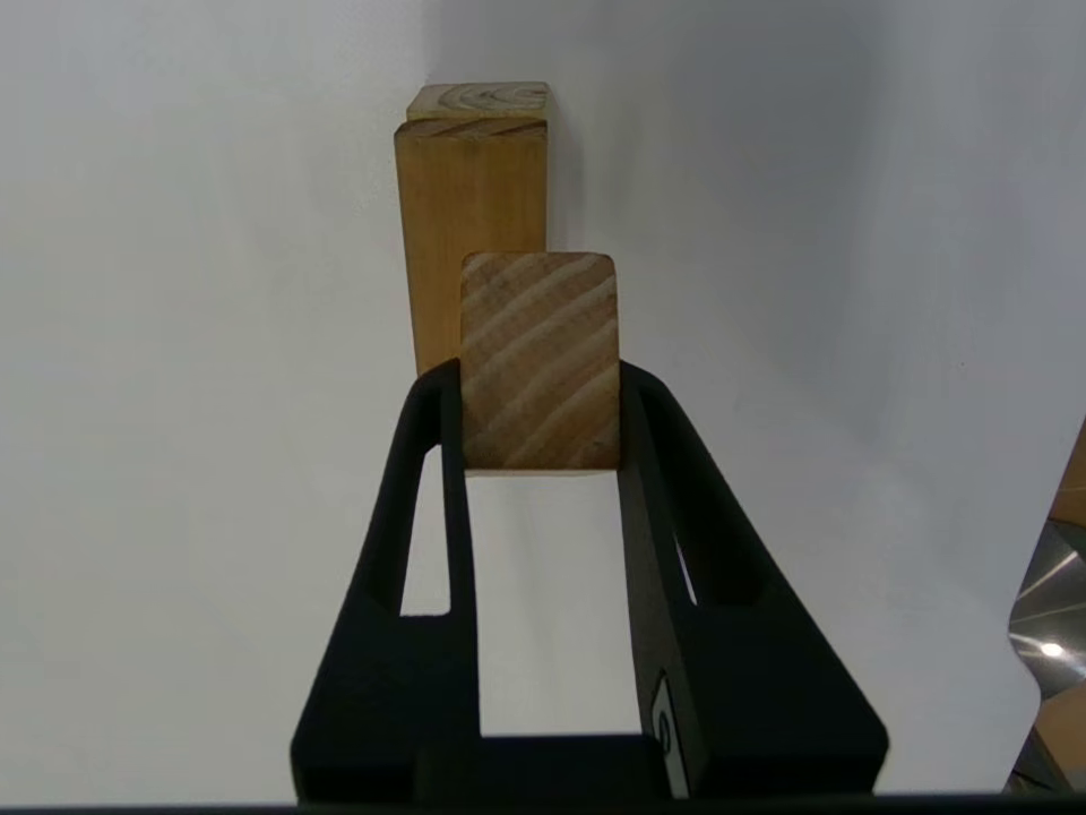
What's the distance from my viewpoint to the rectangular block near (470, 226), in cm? About 15 centimeters.
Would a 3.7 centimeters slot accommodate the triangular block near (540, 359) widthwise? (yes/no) yes
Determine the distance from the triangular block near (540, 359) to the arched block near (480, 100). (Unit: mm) Around 74 millimeters, point to point.
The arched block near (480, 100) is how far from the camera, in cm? I'd say 16 centimeters.
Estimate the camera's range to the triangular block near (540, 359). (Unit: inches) 4 inches.
